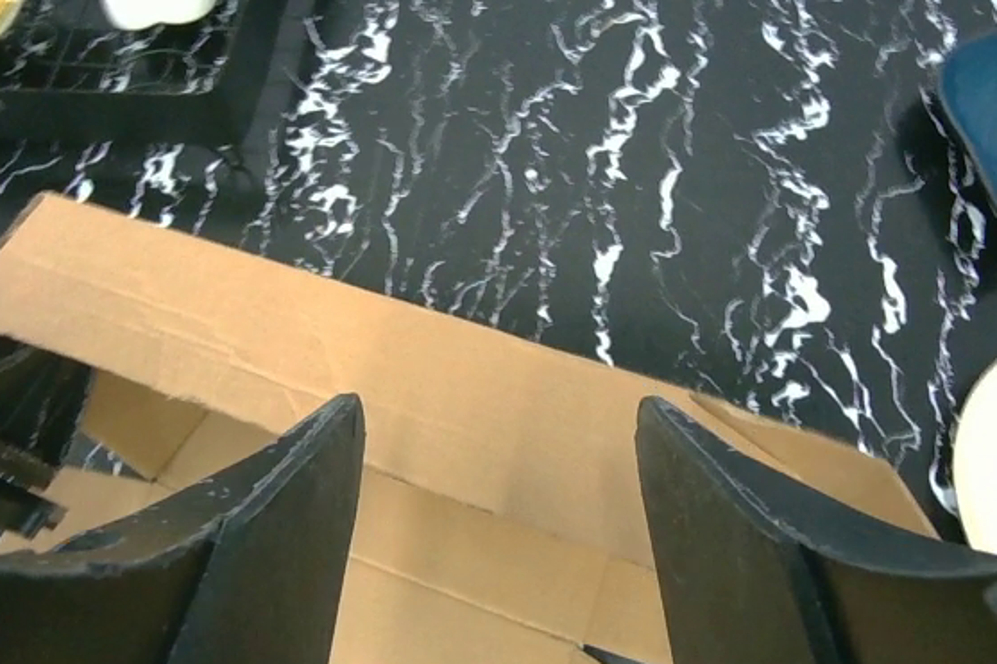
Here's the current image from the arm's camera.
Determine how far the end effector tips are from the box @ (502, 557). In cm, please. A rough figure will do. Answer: 25 centimeters.
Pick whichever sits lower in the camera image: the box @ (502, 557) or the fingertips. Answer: The box @ (502, 557).
